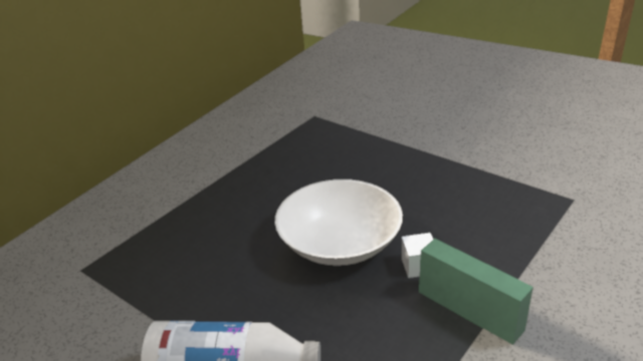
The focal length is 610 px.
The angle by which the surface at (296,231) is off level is 43°.
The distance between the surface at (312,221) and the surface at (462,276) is 0.221 meters.
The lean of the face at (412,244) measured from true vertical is 90°.
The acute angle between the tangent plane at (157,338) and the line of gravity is 80°.
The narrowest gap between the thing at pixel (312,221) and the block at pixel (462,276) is 0.047 meters.
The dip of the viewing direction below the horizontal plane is 34°.
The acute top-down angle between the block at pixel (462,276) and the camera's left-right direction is 44°.
